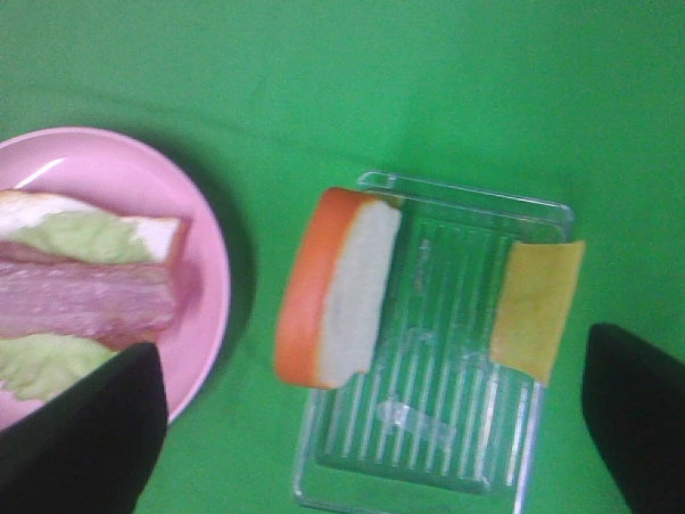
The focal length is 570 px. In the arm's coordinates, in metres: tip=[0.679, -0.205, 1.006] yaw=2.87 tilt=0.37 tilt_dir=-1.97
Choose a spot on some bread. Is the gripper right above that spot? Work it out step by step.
Bread: at (341, 286)
Going straight down, the gripper lands at: (342, 293)
Error right in the picture ~ 0.000 m
Error up in the picture ~ 0.003 m
Picture right, in the arm's axes = (cos(yaw), sin(yaw)) = (cos(2.87), sin(2.87)) = (-0.963, 0.268)
Picture up, in the arm's axes = (-sin(yaw), cos(yaw)) = (-0.268, -0.963)
Move = error right * picture right + error up * picture up = 0.000 * (-0.963, 0.268) + 0.003 * (-0.268, -0.963) = (-0.001, -0.003) m
New position = tip + move = (0.679, -0.205) + (-0.001, -0.003) = (0.678, -0.208) m
Length of the move = sqrt((-0.001)**2 + (-0.003)**2) = 0.003 m
Lined up (within 0.02 m)? 0.003 < 0.02, so yes
